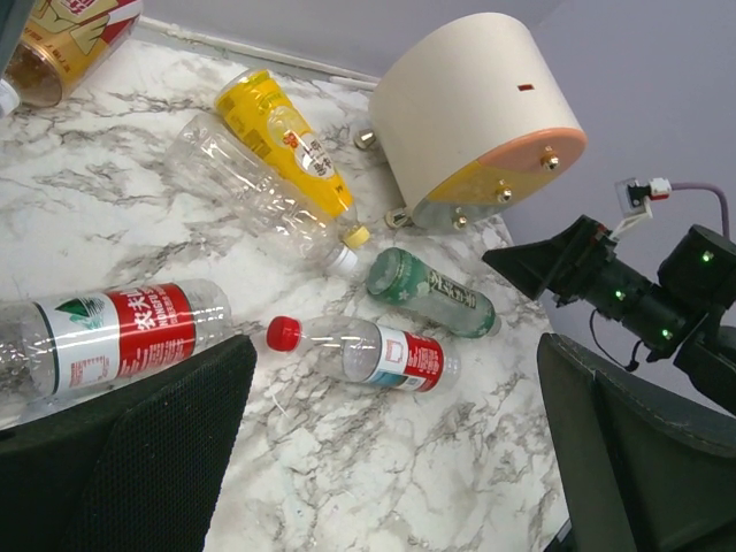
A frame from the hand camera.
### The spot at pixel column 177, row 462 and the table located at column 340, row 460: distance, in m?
Just about 0.407 m.

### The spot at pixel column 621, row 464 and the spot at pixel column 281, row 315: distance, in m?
Just about 0.449 m.

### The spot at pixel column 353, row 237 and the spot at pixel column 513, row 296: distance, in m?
Just about 0.363 m.

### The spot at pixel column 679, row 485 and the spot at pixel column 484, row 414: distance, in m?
Just about 0.618 m.

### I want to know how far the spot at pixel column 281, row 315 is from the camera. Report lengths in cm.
Approximately 51.5 cm.

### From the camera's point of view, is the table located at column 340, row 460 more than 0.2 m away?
Yes

